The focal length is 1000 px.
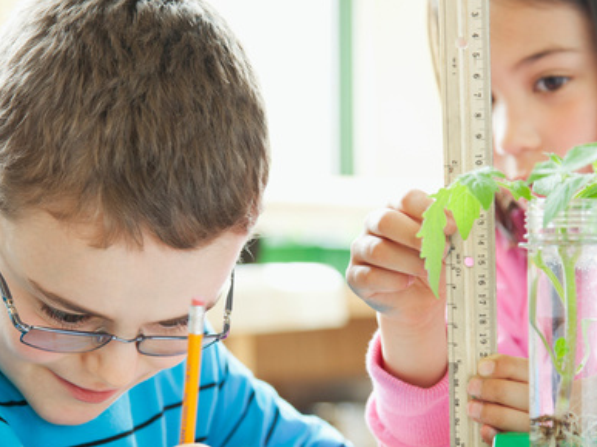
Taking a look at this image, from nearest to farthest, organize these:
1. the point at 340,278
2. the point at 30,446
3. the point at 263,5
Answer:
1. the point at 30,446
2. the point at 340,278
3. the point at 263,5

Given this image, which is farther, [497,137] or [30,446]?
[497,137]

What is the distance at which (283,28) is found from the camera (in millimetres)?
4310

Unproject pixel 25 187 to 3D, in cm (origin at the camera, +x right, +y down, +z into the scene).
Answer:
(-23, -3, 84)

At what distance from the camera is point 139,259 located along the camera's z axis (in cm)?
81

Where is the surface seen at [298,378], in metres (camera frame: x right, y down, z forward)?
(0.00, 0.50, 3.24)

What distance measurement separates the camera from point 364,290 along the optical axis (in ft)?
3.00

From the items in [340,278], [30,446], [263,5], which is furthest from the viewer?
[263,5]

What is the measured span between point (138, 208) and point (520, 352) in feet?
2.30

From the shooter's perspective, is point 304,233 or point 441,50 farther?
point 304,233

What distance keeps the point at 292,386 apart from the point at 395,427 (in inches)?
91.0

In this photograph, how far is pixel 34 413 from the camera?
0.97 metres

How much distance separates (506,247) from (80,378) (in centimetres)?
75

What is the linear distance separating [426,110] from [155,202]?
12.0ft

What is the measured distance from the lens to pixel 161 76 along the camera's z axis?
85cm

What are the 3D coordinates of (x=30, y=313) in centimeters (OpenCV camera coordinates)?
(-23, 8, 85)

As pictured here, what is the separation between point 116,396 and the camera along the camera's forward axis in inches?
36.4

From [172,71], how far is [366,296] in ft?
0.88

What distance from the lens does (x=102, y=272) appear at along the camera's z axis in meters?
0.80

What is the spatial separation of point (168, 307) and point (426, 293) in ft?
0.85

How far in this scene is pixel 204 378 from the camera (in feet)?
3.76

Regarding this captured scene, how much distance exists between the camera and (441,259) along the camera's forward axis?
727mm

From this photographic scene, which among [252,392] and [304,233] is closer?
[252,392]
